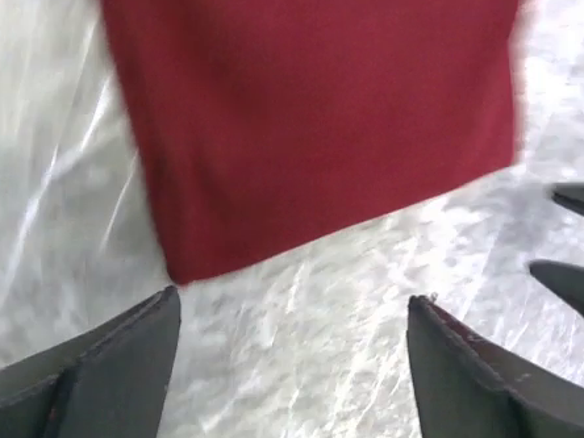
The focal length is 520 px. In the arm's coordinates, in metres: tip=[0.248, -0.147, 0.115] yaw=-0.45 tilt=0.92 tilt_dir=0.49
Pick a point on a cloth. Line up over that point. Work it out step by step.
Cloth: pixel (312, 70)
Spot straight below the gripper: (161, 248)
Offset right in the picture ~ 0.078 m
Offset up in the picture ~ 0.082 m
Picture right, in the arm's axes = (cos(yaw), sin(yaw)) = (cos(-0.45), sin(-0.45)) = (0.900, -0.435)
Picture up, in the arm's axes = (-sin(yaw), cos(yaw)) = (0.435, 0.900)
Move = offset right * picture right + offset up * picture up = 0.078 * (0.900, -0.435) + 0.082 * (0.435, 0.900) = (0.106, 0.040) m
New position = tip + move = (0.248, -0.147) + (0.106, 0.040) = (0.354, -0.107) m
Length of the move = sqrt(0.106**2 + 0.040**2) = 0.113 m
Lined up before the move (within 0.02 m)? 0.113 >= 0.02, so no
